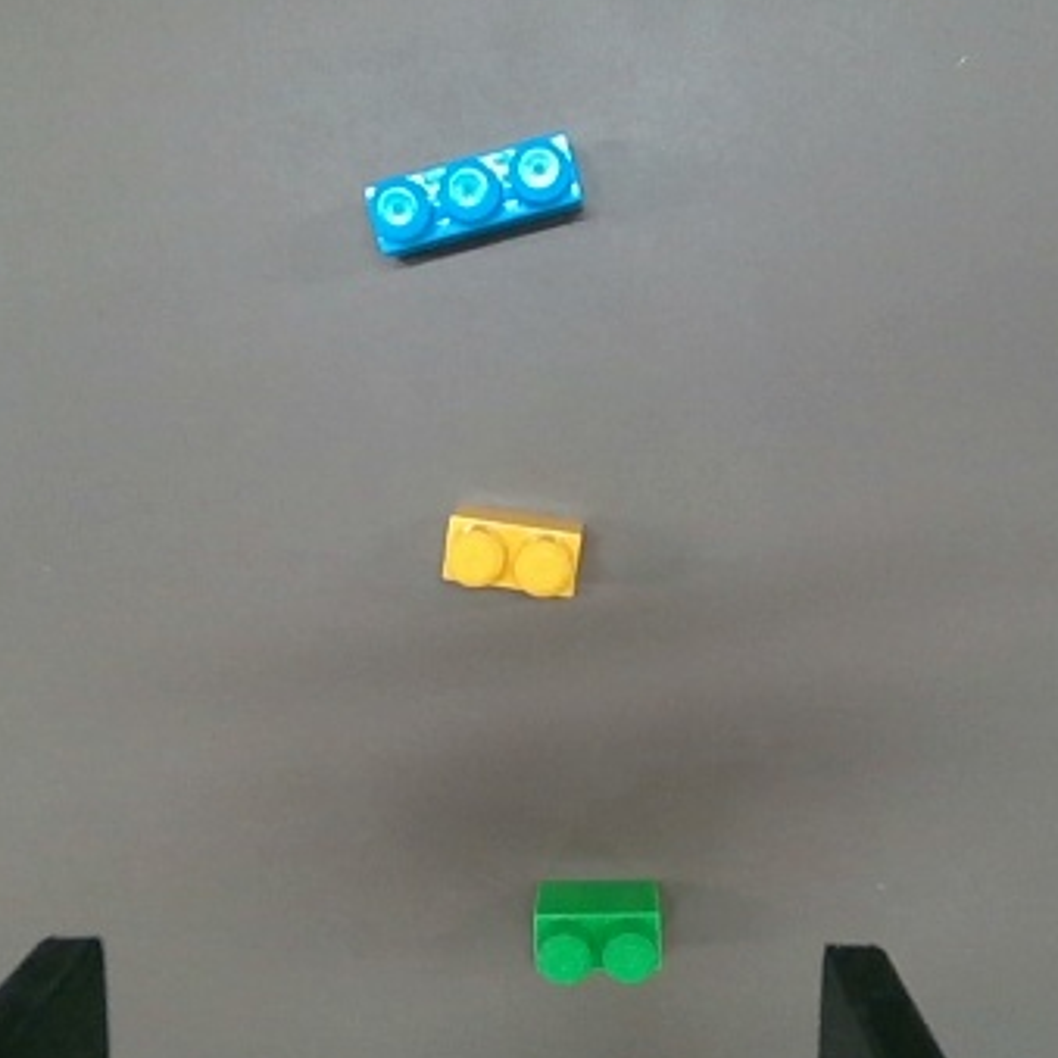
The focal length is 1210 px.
What's the grasp width for the green brick seen at (600, 931)? Answer in millimeters.
Answer: roughly 44 mm
Looking at the picture, what's the actual width of the yellow block? Answer in millimeters.
Answer: roughly 36 mm
What distance is there between the green brick seen at (600, 931) and the blue brick seen at (472, 198)? Answer in millimeters.
Answer: roughly 356 mm
camera to the green brick seen at (600, 931) distance pls
Answer in millimeters.
Answer: roughly 595 mm
Determine the length of the yellow block. Answer in millimeters.
Answer: roughly 65 mm
how long is the thing, the green brick seen at (600, 931)
Answer in millimeters.
Answer: roughly 65 mm
